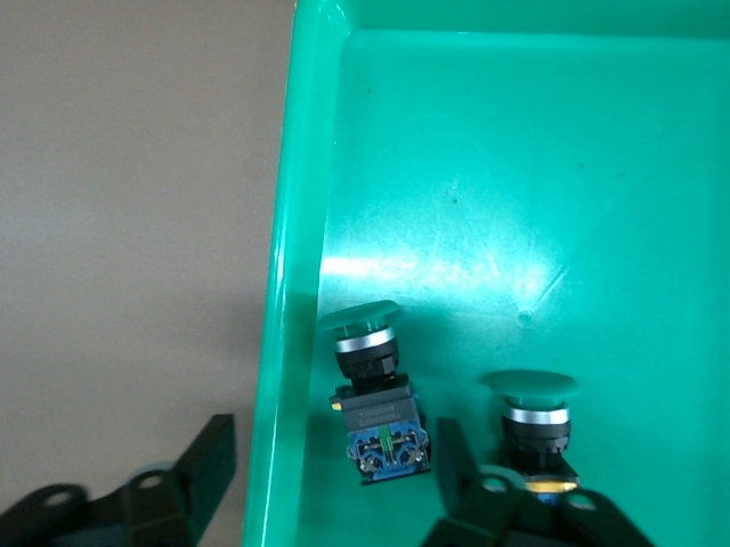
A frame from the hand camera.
(1) How far is the green tray at (505, 168) from the end effector fingertips?
A) 15.4 cm
B) 8.7 cm
Solution: A
